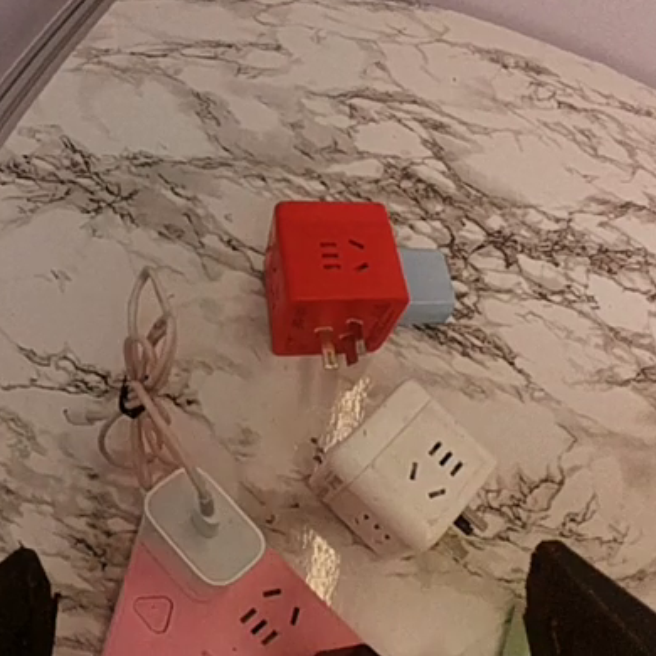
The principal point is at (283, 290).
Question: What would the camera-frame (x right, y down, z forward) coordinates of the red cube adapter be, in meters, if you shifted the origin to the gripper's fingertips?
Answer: 0.023, -0.050, 0.164

